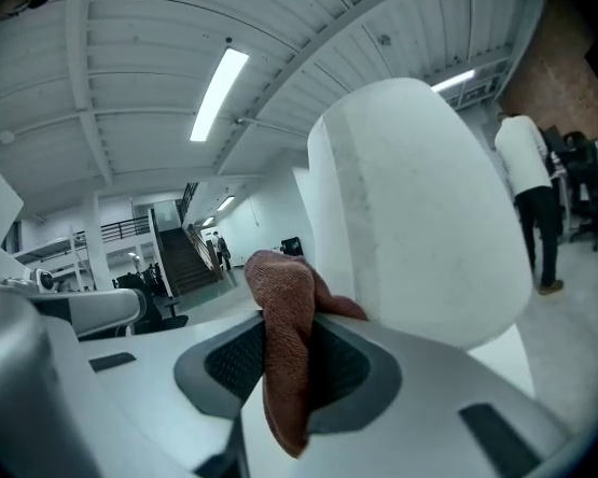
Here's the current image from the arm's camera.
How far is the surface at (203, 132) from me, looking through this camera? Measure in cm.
about 145.6cm
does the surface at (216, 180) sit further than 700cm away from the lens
no
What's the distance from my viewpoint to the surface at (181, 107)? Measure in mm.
about 1307mm
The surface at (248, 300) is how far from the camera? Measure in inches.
about 117.3in
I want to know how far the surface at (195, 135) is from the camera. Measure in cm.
about 143.3cm
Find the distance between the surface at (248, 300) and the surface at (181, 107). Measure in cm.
about 327.1cm
